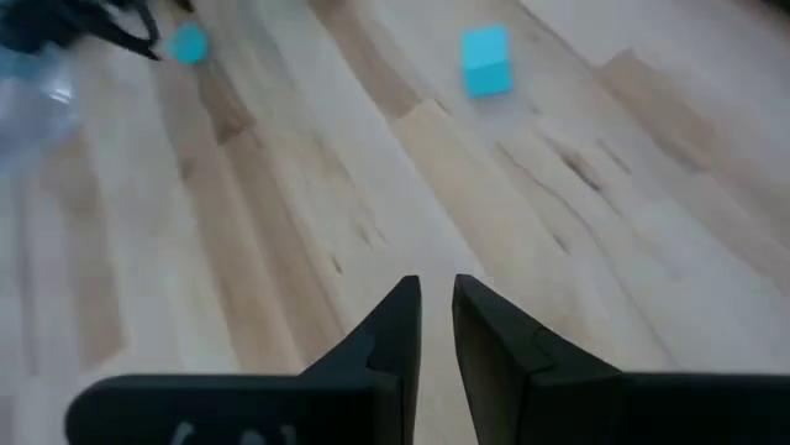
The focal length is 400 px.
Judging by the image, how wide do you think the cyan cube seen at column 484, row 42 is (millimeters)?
28 millimeters.
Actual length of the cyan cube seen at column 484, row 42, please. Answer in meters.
0.041 meters.
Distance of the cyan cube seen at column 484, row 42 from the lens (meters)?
0.259 meters.
